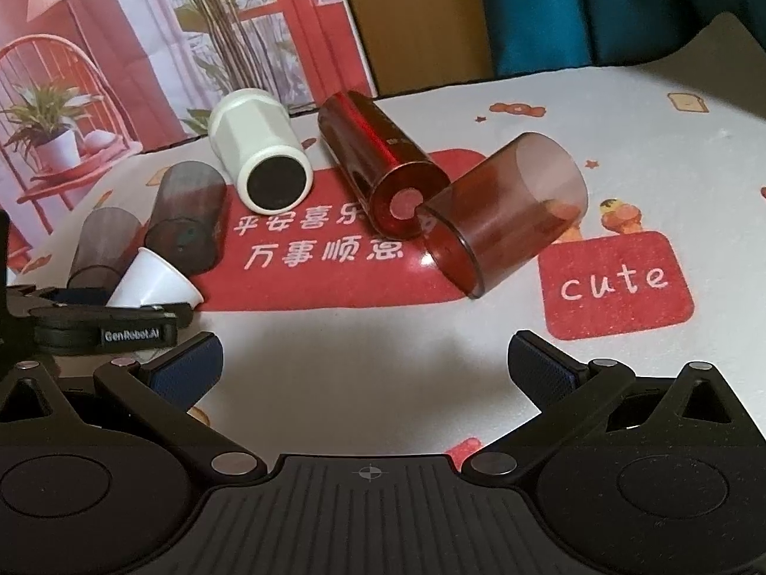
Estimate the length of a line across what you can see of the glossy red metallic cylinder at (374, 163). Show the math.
True size: about 6.1 cm
Edge pixels: (350, 189), (404, 134)
Size in the image = sqrt((404 - 350)^2 + (189 - 134)^2) = 77 px
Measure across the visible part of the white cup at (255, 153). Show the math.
True size: about 7.0 cm
Edge pixels: (225, 167), (295, 135)
Size in the image = sqrt((295 - 225)^2 + (167 - 135)^2) = 77 px
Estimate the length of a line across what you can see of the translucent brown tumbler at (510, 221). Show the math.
True size: about 6.5 cm
Edge pixels: (473, 168), (535, 256)
Size in the image = sqrt((535 - 473)^2 + (256 - 168)^2) = 108 px
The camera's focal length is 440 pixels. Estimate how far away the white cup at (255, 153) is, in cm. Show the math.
Depth = focal length * true size / size in the image = 440 * 7.0 / 77 = 40.0 cm
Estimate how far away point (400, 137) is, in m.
0.331
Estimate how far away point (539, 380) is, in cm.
10.7
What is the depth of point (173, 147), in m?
0.643
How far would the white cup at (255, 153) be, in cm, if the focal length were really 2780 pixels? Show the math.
Depth = focal length * true size / size in the image = 2780 * 7.0 / 77 = 252.7 cm
